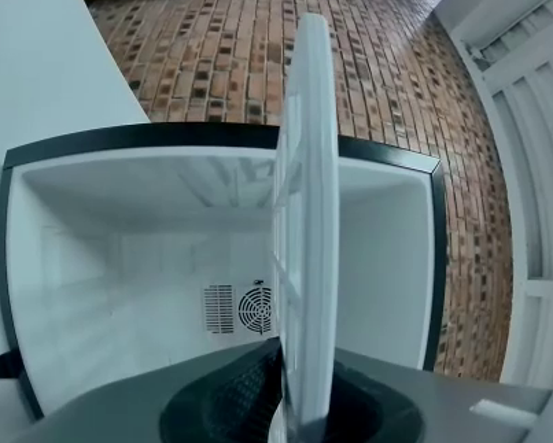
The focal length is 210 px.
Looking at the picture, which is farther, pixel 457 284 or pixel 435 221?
pixel 457 284

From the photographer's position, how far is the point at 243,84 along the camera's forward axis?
61.5cm

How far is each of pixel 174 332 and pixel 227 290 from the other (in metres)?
0.119

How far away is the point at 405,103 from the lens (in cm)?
73.0

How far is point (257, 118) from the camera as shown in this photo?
1.966 ft

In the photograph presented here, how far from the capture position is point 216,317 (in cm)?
31.6

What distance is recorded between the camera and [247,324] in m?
0.320

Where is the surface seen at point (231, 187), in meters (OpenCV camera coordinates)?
(-0.048, -0.037, 0.219)

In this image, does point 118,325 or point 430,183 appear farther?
point 118,325

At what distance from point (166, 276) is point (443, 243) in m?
0.385

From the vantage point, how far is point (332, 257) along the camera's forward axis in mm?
65

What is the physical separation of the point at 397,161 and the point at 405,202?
0.049m

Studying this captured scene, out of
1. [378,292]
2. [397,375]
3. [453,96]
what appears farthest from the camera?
[453,96]

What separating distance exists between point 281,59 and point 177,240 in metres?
0.727

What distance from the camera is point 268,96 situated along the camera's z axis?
2.034 ft

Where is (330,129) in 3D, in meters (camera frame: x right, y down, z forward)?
(0.019, -0.033, 0.071)

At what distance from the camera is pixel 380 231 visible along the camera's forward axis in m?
0.231

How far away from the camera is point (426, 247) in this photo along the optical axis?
0.176 meters

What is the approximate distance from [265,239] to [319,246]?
27.5 cm

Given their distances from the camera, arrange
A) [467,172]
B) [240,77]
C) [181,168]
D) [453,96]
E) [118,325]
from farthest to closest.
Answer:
[453,96]
[467,172]
[240,77]
[118,325]
[181,168]

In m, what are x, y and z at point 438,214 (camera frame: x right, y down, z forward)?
(0.164, -0.011, 0.178)

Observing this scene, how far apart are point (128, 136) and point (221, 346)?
0.330 metres

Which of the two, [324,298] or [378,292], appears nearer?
[324,298]
